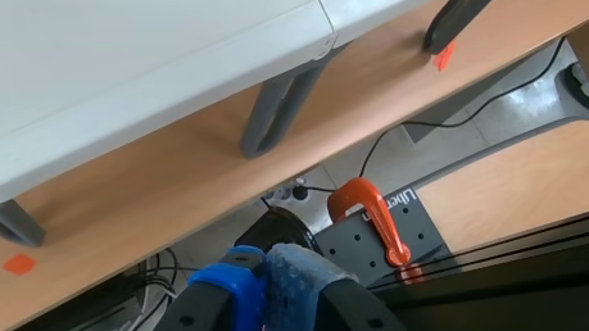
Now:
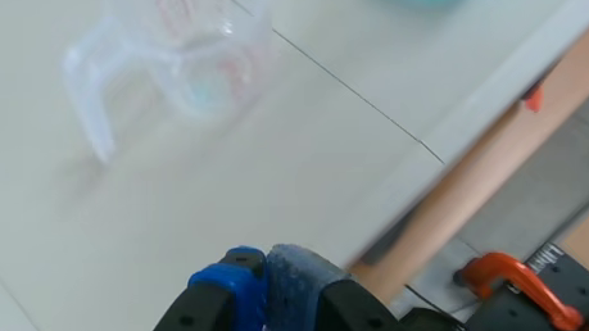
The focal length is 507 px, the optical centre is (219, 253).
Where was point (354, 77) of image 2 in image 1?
out of view
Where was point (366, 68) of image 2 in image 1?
out of view
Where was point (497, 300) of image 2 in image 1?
[347, 222]
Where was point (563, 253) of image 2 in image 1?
[416, 198]
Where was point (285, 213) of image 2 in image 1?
[164, 23]
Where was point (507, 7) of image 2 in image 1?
out of view
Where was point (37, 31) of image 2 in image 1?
out of view
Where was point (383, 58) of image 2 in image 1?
out of view
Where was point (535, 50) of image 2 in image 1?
out of view
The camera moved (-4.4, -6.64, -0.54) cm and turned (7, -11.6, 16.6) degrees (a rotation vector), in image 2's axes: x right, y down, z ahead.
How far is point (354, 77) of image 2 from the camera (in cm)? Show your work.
Match in image 1: out of view, so can't triangulate
Depth ≈ 33.3 cm
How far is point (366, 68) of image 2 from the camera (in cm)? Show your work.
Match in image 1: out of view, so can't triangulate
Depth ≈ 33.4 cm
